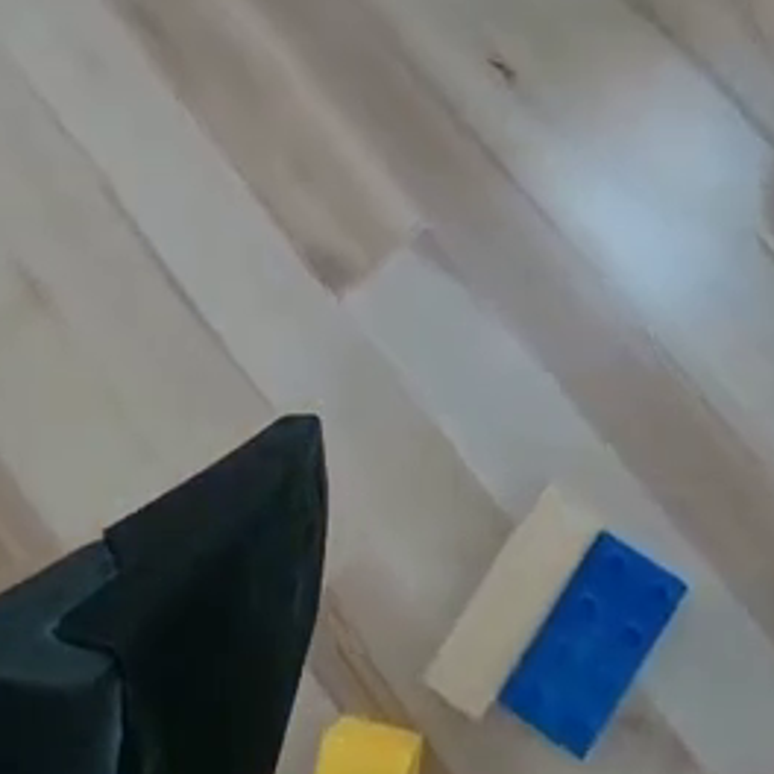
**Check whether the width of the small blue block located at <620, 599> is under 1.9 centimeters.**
No

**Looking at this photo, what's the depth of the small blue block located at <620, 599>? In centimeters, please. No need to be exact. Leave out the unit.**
30

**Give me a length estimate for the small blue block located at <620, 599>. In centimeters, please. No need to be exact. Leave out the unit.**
6

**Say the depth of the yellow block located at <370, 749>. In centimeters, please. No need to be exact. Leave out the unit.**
30

